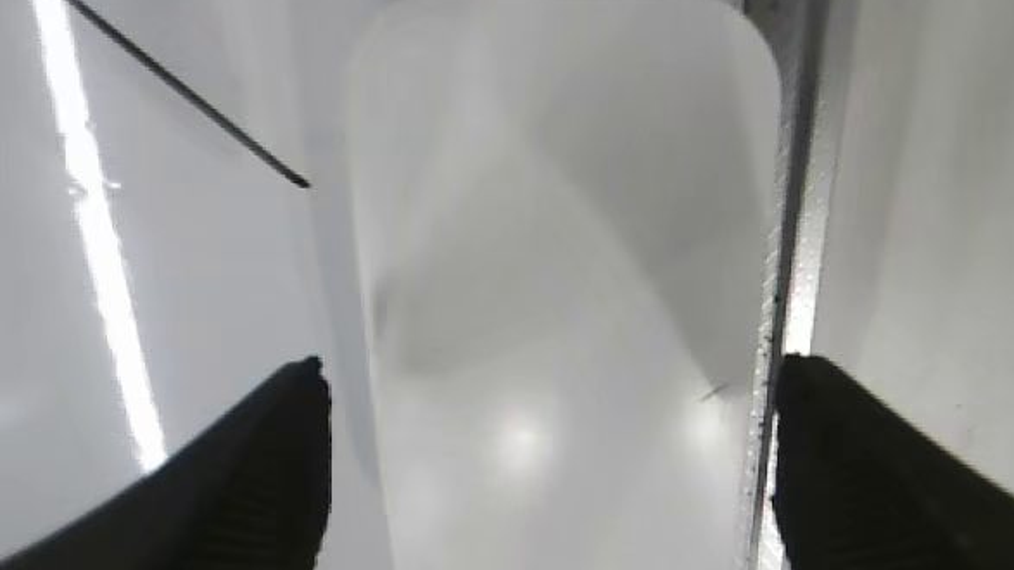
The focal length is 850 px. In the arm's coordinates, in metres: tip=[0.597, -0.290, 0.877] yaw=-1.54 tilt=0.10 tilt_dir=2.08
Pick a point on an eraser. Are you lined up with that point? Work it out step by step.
Eraser: pixel (564, 320)
Spot straight below the gripper: (557, 330)
Error right in the image: about 0.001 m
Error up in the image: about 0.002 m
Image right, in the arm's axes = (cos(yaw), sin(yaw)) = (cos(-1.54), sin(-1.54)) = (0.031, -1.000)
Image up, in the arm's axes = (-sin(yaw), cos(yaw)) = (1.000, 0.031)
Move = error right * image right + error up * image up = 0.001 * (0.031, -1.000) + 0.002 * (1.000, 0.031) = (0.002, -0.001) m
Target = tip + move = (0.597, -0.290) + (0.002, -0.001) = (0.599, -0.291) m
Distance to move = sqrt(0.002^2 + (-0.001)^2) = 0.002 m
Lined up (within 0.02 m)? 0.002 < 0.02, so yes
